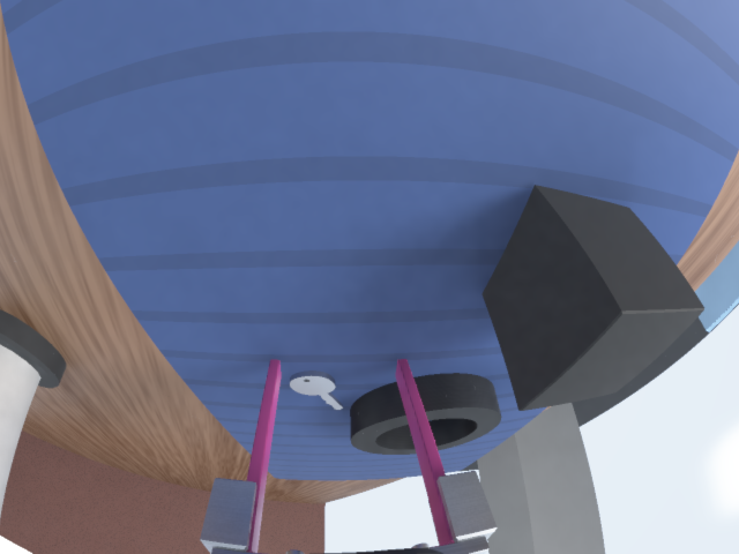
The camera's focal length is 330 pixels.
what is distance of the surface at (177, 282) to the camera 126 mm
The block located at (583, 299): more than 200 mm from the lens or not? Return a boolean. False
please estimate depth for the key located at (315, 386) 193 mm
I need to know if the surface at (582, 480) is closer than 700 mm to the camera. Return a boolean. False
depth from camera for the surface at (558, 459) 1146 mm
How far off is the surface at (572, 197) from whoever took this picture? 104 mm
